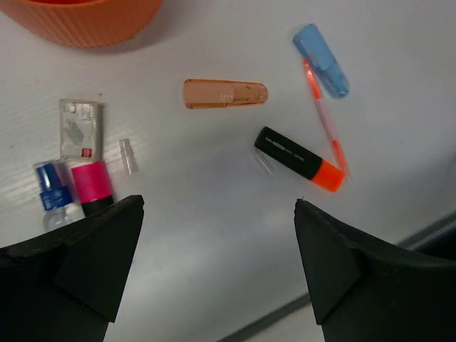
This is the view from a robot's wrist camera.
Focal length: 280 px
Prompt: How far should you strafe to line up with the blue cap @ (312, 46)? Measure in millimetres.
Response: right by 91

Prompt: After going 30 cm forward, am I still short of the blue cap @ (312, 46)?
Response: No

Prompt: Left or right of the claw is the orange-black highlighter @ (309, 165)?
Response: right

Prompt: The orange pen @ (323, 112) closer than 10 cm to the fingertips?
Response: No

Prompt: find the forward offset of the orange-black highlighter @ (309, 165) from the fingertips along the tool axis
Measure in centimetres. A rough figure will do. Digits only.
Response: 11

